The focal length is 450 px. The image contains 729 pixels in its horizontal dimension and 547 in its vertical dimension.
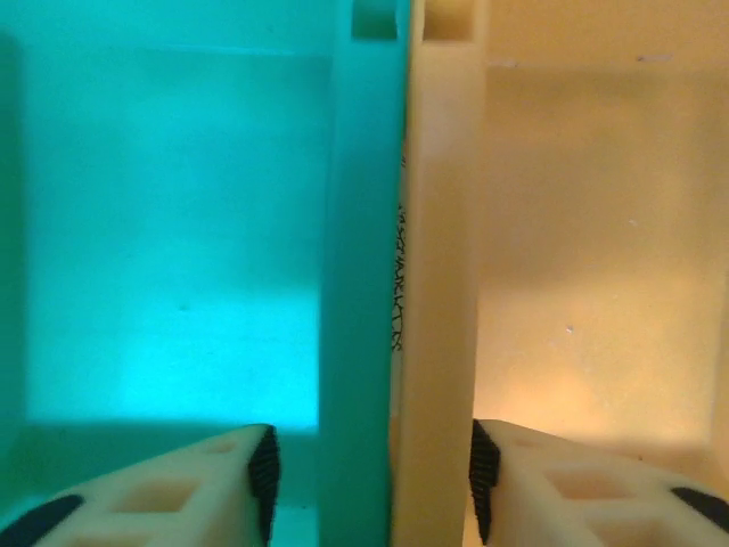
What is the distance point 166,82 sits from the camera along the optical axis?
0.131 meters

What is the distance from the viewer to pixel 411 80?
2.43 inches

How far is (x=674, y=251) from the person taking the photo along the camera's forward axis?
13.9 centimetres

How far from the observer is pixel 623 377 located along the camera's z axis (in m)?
0.143

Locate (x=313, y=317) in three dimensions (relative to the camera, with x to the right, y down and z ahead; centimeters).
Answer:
(-1.7, 1.4, 13.9)

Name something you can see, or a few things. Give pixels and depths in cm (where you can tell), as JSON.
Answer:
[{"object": "orange wall", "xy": [439, 285]}, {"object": "green wall", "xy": [362, 285], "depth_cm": 6.4}]

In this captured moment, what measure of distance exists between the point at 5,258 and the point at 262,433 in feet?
0.351

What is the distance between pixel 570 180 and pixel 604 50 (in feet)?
0.131

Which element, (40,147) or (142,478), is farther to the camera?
(40,147)

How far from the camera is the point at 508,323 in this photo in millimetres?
141

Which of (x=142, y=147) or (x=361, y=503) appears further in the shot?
(x=142, y=147)

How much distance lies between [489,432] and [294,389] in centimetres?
7.3

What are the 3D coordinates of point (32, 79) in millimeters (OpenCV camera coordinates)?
(-99, -57, 129)

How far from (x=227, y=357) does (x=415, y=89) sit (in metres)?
0.107

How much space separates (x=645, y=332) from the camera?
14.2 cm

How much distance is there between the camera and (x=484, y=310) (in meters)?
0.141

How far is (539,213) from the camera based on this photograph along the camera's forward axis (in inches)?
5.43
